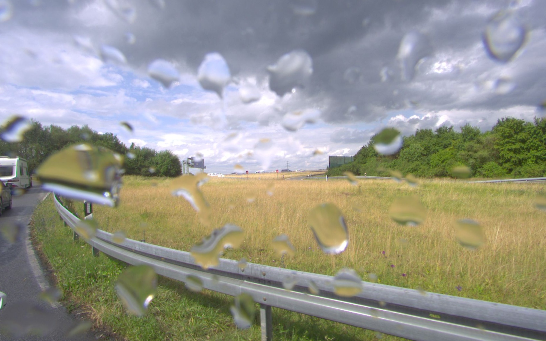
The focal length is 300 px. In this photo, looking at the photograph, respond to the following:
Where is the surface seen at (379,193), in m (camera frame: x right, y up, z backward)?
(7.74, -1.64, -21.65)

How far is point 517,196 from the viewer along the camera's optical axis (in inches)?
881

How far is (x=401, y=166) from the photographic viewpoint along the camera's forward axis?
56041 mm

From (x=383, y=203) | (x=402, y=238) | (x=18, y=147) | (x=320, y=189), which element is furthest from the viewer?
(x=18, y=147)

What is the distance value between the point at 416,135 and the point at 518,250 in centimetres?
6974

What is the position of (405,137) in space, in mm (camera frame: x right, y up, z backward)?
(29356, 6997, -66182)

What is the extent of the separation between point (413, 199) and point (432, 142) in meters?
45.0

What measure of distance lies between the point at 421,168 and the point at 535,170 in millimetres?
16080

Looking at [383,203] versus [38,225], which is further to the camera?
[383,203]

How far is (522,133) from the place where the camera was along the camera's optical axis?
140ft

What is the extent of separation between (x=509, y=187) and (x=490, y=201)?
8931 millimetres

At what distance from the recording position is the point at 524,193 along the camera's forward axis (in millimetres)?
22652

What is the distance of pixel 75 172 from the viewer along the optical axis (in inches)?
2395

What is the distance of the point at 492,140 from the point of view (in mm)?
45932

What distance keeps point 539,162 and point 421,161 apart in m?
16.8

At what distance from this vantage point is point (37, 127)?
5957 centimetres

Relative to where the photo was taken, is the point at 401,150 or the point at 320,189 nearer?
the point at 320,189

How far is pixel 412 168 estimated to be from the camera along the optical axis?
53.3 metres

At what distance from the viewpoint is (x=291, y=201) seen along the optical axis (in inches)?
700

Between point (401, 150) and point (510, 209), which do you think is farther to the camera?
point (401, 150)

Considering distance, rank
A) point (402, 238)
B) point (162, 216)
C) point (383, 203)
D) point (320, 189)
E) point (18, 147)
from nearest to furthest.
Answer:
point (402, 238) → point (162, 216) → point (383, 203) → point (320, 189) → point (18, 147)

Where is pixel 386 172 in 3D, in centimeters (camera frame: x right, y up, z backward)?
(2186, -43, -5765)

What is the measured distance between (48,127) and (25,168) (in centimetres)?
5424
